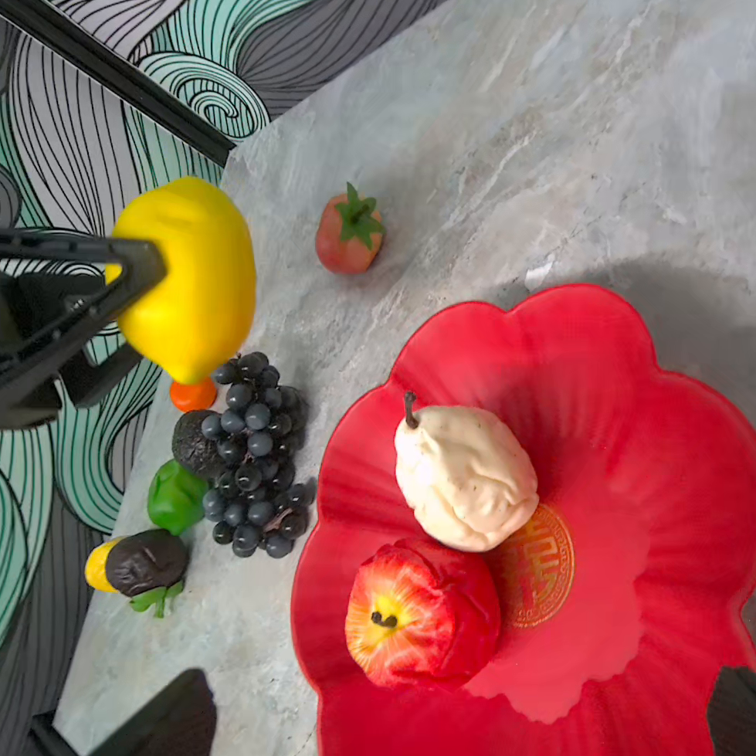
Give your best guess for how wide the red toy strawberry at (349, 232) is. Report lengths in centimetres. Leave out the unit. 5.4
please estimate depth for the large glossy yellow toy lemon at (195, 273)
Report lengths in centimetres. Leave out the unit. 22.7
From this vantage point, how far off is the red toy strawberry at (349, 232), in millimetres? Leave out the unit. 420
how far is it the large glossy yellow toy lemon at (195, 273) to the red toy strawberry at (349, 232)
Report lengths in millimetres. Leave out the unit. 210
